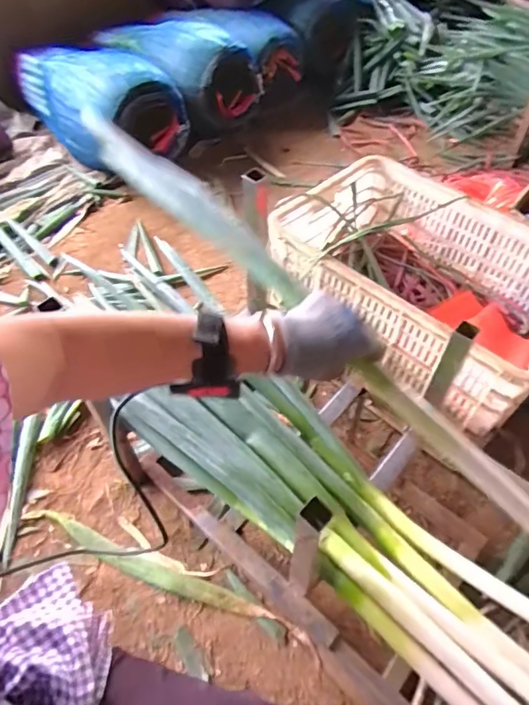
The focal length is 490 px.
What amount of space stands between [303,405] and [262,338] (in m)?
0.276

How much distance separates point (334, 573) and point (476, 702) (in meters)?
0.190

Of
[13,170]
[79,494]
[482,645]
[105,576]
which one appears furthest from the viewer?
[13,170]

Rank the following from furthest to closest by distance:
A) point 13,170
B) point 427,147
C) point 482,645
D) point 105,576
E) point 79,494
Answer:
point 427,147 → point 13,170 → point 79,494 → point 105,576 → point 482,645

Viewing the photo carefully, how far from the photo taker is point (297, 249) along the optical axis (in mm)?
872

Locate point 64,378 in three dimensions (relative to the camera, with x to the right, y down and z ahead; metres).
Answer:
(-0.154, 0.020, 0.374)

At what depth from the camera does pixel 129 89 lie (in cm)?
126.1

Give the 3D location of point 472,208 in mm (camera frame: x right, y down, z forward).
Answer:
(393, -273, 909)

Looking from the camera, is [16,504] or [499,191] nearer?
[16,504]

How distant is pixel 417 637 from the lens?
1.847 ft

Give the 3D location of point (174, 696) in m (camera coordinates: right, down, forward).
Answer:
(-0.071, 0.270, 0.394)

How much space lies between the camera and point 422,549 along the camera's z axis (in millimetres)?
621

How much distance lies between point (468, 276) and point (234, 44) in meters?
0.974

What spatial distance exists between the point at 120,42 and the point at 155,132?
1.436 ft

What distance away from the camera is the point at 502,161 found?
1480mm

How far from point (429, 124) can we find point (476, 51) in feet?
0.804

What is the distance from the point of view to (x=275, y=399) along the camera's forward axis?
696 millimetres

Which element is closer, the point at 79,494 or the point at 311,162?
the point at 79,494

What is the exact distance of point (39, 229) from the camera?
4.137ft

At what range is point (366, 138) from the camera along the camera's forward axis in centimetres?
162.1

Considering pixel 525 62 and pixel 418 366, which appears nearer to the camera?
pixel 418 366

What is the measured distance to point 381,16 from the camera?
1690 mm

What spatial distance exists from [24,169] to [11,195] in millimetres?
144
